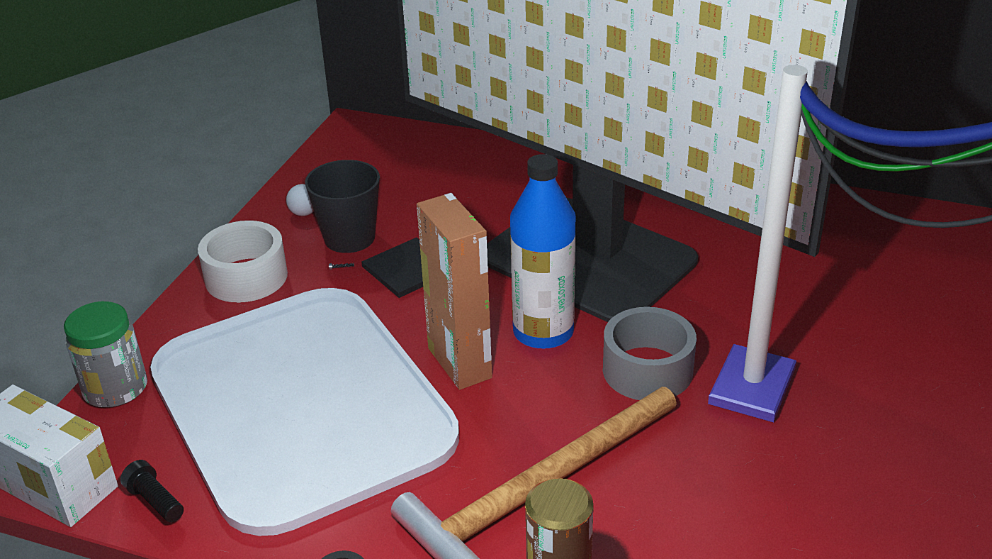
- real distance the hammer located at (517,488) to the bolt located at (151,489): 0.34 m
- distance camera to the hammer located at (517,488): 1.08 m
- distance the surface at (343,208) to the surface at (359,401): 0.27 m
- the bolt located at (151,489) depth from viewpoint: 1.09 m
